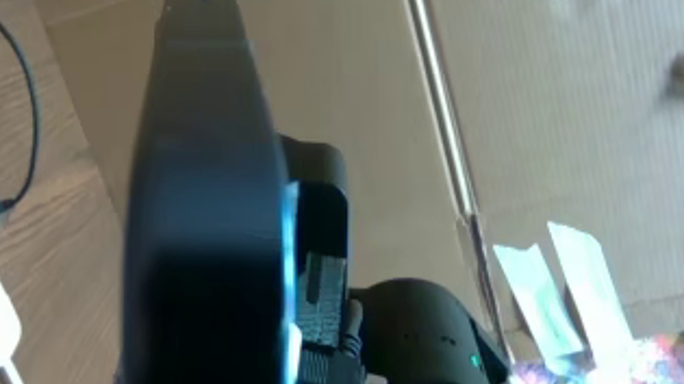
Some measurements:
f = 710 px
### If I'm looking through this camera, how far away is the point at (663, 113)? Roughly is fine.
888 millimeters

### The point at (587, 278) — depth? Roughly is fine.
960 millimeters

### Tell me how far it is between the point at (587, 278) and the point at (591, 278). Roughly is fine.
5 millimeters

